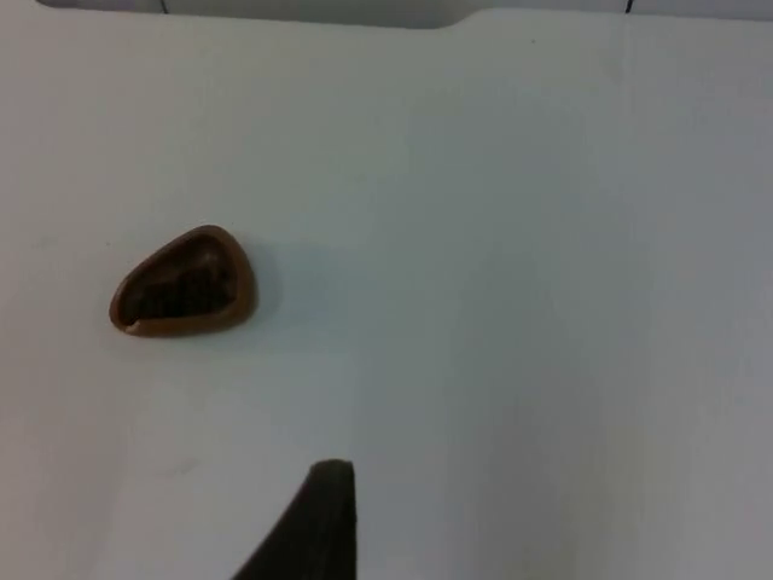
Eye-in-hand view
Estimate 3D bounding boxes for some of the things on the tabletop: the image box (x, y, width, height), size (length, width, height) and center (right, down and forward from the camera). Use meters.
brown wooden bowl: [110, 225, 148, 112], [0.093, 0.074, 0.027], [-0.135, 0.004, 0.493] m

